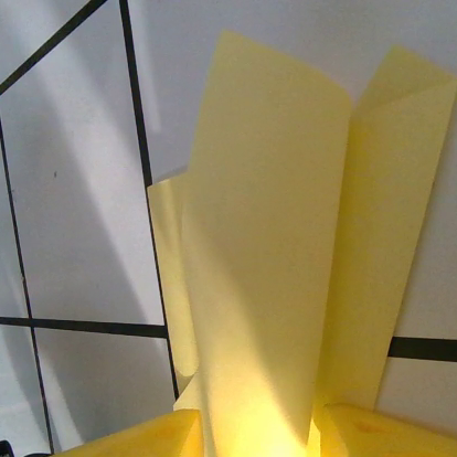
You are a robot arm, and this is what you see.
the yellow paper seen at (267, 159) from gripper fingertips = 58 millimeters
